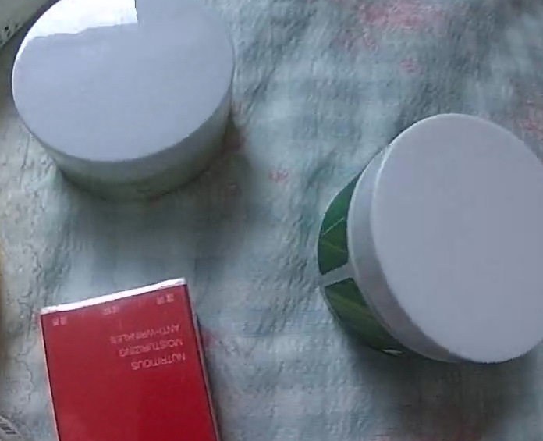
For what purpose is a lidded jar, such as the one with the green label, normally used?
It is normally used to store contents such as creams and keep them covered.
Tell me how far it is between the pale green jar near <127, 87> and the dark green jar near <455, 247>.
98 millimeters
distance camera the pale green jar near <127, 87>
131 millimeters
Please tell me the depth of the point at <36, 168> as seen from the camera.
155 millimeters
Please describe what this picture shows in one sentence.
The picture shows two round jars with white lids and a red box with printed text resting on a pale, patterned cloth.
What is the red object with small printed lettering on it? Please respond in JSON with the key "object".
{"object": "box"}
